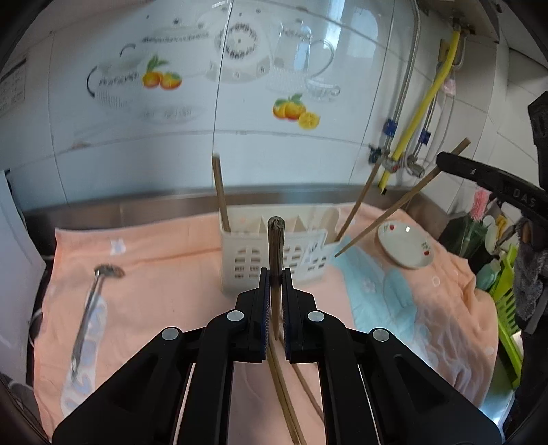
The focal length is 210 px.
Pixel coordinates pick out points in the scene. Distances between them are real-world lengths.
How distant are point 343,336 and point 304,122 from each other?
387 mm

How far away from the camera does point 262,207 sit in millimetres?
320

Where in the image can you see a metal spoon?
(91,308)

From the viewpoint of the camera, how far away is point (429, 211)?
565 mm

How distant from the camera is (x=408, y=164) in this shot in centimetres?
49.8

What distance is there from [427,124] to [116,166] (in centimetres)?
72.6

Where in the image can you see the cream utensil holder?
(246, 252)

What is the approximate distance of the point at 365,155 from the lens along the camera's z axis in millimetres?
474

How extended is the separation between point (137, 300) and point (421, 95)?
79.7cm

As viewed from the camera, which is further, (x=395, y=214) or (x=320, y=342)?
(x=395, y=214)

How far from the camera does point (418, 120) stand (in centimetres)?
39.0

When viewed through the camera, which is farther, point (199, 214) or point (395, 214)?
point (395, 214)

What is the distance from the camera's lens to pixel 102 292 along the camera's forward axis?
0.26 meters

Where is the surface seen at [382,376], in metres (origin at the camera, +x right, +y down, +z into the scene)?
(0.030, 0.044, 0.042)

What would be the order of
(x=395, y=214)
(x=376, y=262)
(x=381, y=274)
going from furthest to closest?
(x=395, y=214)
(x=376, y=262)
(x=381, y=274)

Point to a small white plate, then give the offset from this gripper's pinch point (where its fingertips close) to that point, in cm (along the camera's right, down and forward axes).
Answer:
(406,245), offset (37.3, 3.4, 38.9)

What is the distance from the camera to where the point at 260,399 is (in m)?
0.21

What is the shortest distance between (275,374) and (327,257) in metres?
0.21

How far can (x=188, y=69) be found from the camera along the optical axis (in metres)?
0.24

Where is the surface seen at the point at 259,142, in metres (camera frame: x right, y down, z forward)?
(-0.030, -0.146, 0.370)
